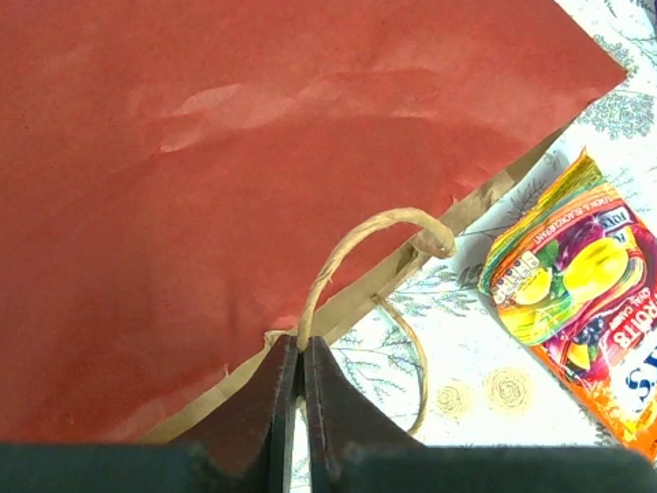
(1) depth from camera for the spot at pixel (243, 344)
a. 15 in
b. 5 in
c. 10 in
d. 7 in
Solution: d.
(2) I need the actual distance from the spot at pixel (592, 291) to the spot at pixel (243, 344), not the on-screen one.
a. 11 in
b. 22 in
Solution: a.
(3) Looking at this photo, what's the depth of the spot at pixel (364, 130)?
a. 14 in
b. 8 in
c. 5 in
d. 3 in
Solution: b.
